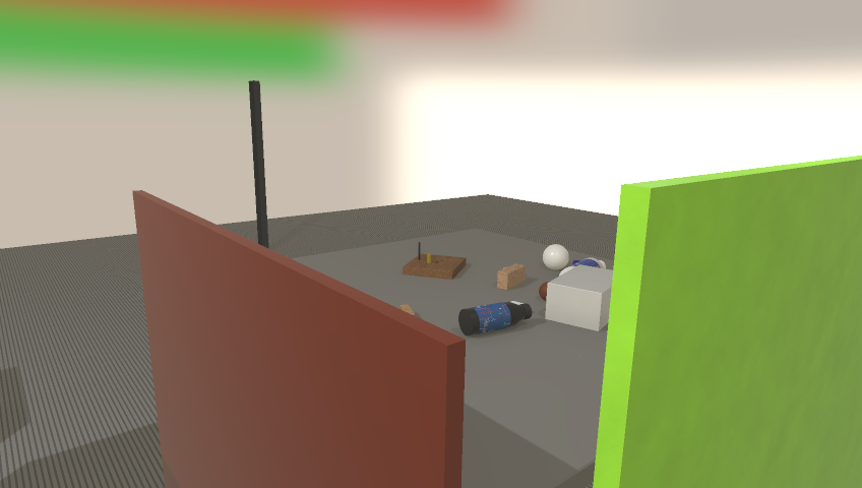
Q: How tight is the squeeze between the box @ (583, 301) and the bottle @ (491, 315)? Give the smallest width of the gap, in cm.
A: 4.6cm
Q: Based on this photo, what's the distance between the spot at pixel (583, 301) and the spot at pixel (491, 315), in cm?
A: 18.3cm
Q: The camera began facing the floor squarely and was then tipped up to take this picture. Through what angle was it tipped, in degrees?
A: 77 degrees
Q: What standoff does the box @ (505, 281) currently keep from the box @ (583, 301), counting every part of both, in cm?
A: 14.4cm
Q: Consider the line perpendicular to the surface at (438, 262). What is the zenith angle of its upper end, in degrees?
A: 0 degrees
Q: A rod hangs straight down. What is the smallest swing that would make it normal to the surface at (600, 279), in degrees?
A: 0 degrees
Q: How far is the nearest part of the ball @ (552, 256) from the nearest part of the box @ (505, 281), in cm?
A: 12.0cm
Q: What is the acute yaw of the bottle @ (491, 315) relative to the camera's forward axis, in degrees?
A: 62 degrees
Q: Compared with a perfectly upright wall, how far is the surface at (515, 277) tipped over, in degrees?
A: 1 degree
